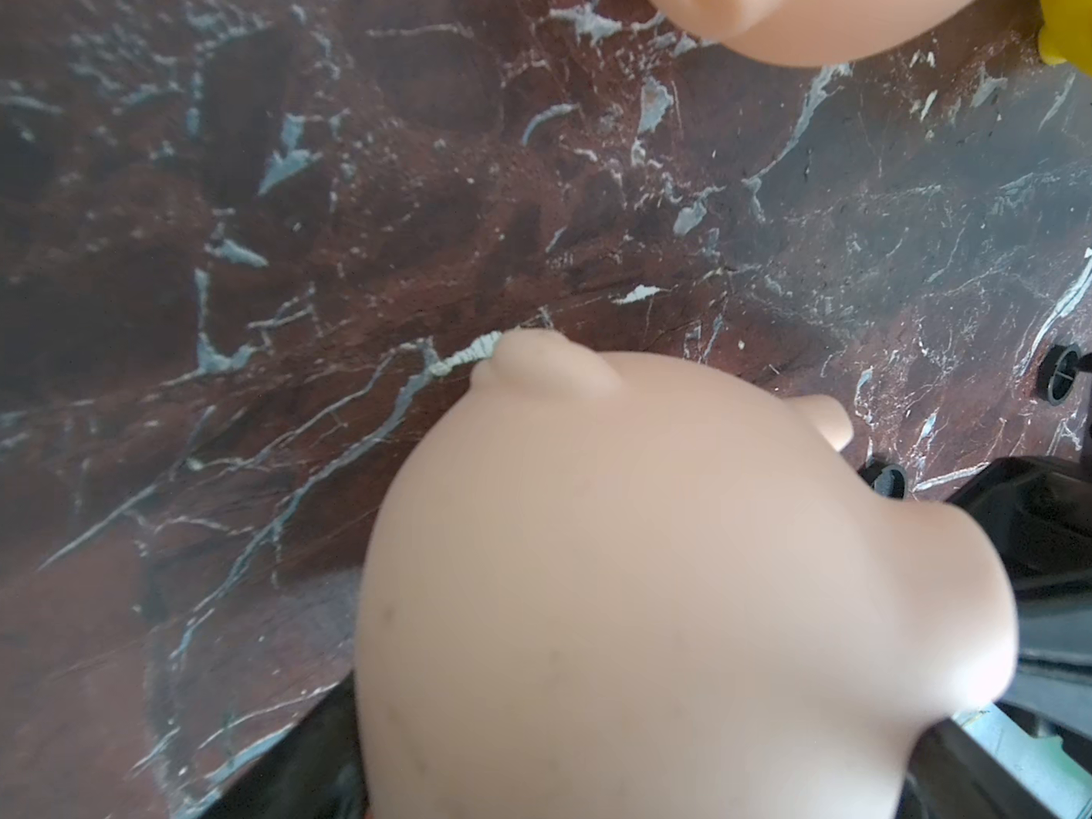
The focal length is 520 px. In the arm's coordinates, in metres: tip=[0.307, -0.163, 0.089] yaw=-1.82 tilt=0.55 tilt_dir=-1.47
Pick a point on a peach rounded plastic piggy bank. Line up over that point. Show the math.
Peach rounded plastic piggy bank: at (769, 640)
Spot straight below the gripper: (499, 508)
Error right in the picture ≈ 0.006 m
Error up in the picture ≈ 0.028 m, after correcting for the viewing angle (in raw pixels, the point is below the landing spot)
Picture right, in the arm's axes = (cos(yaw), sin(yaw)) = (cos(-1.82), sin(-1.82)) = (-0.247, -0.969)
Picture up, in the arm's axes = (-sin(yaw), cos(yaw)) = (0.969, -0.247)
Move = error right · picture right + error up · picture up = 0.006 · (-0.247, -0.969) + 0.028 · (0.969, -0.247) = (0.026, -0.013) m
Target = tip + move = (0.307, -0.163) + (0.026, -0.013) = (0.333, -0.176) m
Length of the move = √(0.026² + (-0.013)²) = 0.029 m
Lined up before moving (within 0.02 m)? 0.029 ≥ 0.02, so no
